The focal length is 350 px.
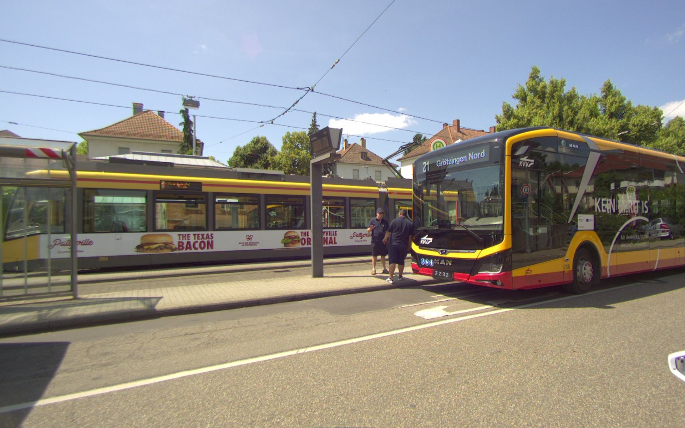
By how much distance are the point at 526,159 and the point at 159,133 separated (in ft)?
132

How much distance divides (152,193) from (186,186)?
997 millimetres

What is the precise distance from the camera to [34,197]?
9729 millimetres

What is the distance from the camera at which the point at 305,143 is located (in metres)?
50.3

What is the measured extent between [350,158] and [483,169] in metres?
52.7

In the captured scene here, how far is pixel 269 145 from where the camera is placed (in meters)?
69.9

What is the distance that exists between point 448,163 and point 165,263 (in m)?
9.41

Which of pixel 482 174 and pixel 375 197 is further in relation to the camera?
pixel 375 197

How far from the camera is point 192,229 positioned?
1156 centimetres

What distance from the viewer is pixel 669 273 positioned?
9251mm

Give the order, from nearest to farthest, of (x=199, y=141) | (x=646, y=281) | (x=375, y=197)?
(x=646, y=281)
(x=375, y=197)
(x=199, y=141)

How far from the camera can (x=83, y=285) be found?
27.7ft

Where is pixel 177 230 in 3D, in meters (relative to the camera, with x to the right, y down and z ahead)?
(-5.42, 0.44, 11.32)

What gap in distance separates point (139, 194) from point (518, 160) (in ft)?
41.2

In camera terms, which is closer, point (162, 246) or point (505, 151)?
point (505, 151)

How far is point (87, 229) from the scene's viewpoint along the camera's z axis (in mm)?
12249

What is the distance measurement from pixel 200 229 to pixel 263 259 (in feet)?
9.40

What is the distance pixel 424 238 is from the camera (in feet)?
24.4

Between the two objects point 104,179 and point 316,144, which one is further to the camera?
point 104,179

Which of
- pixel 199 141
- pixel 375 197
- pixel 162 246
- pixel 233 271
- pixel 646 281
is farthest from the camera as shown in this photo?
pixel 199 141

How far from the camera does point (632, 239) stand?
8.32 metres

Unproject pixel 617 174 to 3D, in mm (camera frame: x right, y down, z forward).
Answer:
(6596, -964, 8498)

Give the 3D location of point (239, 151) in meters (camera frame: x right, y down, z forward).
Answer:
(-21.19, -12.61, 70.50)
